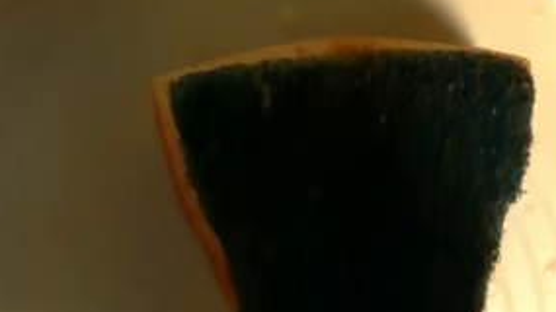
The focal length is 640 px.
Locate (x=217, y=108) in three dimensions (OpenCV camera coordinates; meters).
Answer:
(-0.007, -0.005, 0.075)

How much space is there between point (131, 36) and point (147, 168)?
21 mm

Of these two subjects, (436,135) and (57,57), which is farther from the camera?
(57,57)

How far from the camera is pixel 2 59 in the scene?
10.5 centimetres

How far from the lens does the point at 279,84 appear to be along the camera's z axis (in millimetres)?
76

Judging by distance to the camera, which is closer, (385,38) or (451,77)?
(451,77)

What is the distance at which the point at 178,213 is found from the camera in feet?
0.362

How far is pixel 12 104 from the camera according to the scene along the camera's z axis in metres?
0.106

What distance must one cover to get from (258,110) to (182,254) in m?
0.044

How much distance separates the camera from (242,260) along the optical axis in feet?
0.256

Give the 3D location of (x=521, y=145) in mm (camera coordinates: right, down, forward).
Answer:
(32, -1, 80)

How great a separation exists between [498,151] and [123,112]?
0.061 meters

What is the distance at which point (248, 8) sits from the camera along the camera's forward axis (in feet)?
0.355

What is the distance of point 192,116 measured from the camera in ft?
0.248

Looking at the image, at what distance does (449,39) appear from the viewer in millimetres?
112

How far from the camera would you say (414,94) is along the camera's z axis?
0.256 ft

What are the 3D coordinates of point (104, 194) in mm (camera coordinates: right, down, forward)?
(-28, 6, 109)

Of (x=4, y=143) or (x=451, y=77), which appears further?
(x=4, y=143)

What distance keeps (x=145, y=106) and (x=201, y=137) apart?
3.5cm

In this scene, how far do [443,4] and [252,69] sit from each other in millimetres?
50

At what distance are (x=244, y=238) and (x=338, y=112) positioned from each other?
19 mm
